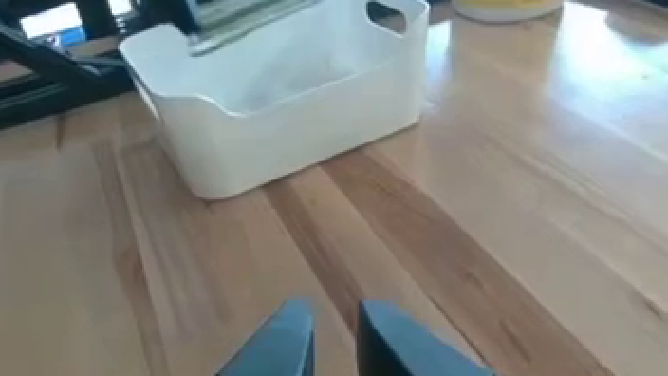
**Question:** how far ahead along the gripper direction is the white bin at 278,120
**Answer:** 29.1 cm

**Question:** Tell me whether the white bin at 278,120 sits left of the fingers. (Y/N)
**Answer:** Y

